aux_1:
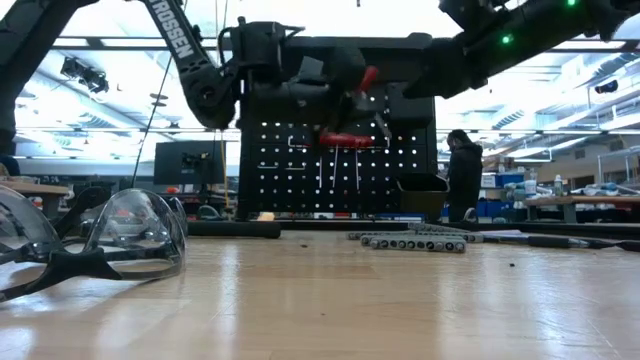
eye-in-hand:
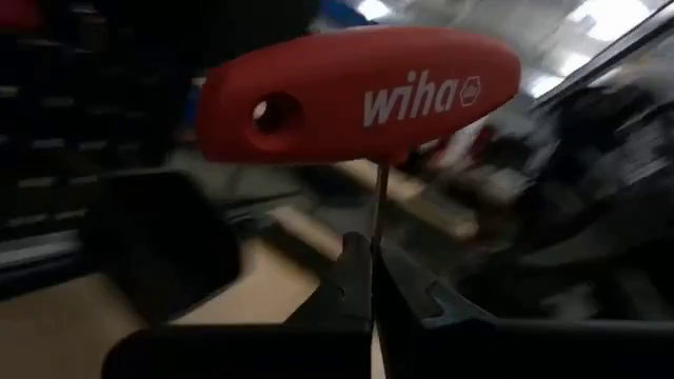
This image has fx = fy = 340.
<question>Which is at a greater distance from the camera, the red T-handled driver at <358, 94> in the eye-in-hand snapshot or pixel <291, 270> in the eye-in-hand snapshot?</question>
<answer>pixel <291, 270> in the eye-in-hand snapshot</answer>
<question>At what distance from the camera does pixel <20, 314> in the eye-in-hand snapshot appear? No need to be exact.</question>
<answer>25 cm</answer>
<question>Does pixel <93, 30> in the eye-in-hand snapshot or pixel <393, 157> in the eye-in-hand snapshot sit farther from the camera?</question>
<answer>pixel <93, 30> in the eye-in-hand snapshot</answer>
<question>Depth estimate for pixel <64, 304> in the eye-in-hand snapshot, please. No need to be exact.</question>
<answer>27 cm</answer>
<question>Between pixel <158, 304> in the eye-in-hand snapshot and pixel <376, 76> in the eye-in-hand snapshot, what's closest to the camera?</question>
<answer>pixel <376, 76> in the eye-in-hand snapshot</answer>
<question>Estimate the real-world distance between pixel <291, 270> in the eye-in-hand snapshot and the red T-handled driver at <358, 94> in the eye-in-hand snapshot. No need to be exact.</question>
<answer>45 cm</answer>
